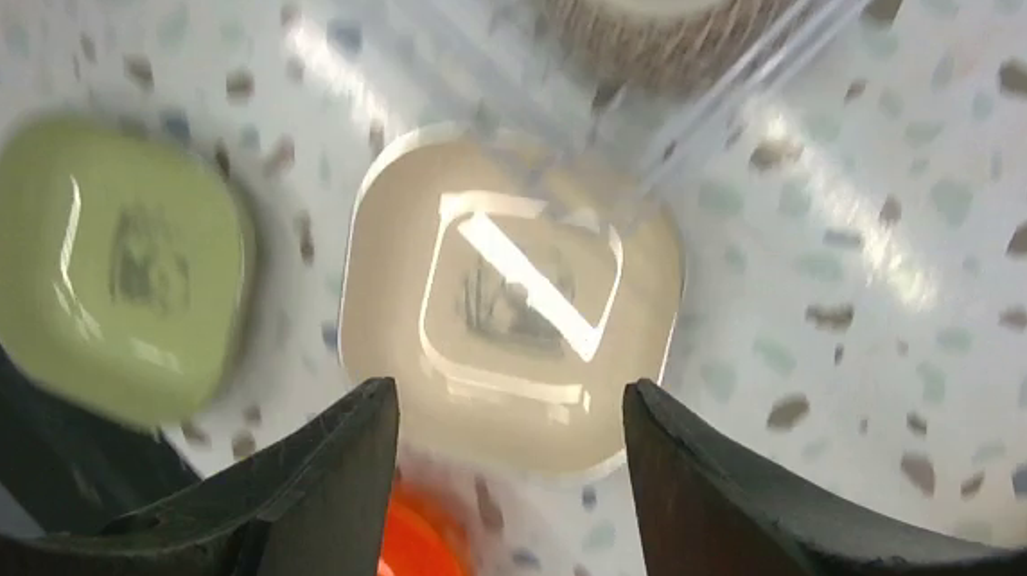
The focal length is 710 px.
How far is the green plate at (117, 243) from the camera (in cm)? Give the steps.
Real size ≈ 13.9 cm
Edges: (71, 398), (152, 142)
Size in pixels = √((152 - 71)² + (398 - 142)²) = 269 px
Distance from the camera = focal length · real size / size in pixels = 710 · 13.9 / 269 = 36.7 cm
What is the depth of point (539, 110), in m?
0.313
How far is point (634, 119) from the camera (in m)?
0.304
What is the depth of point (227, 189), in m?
0.346
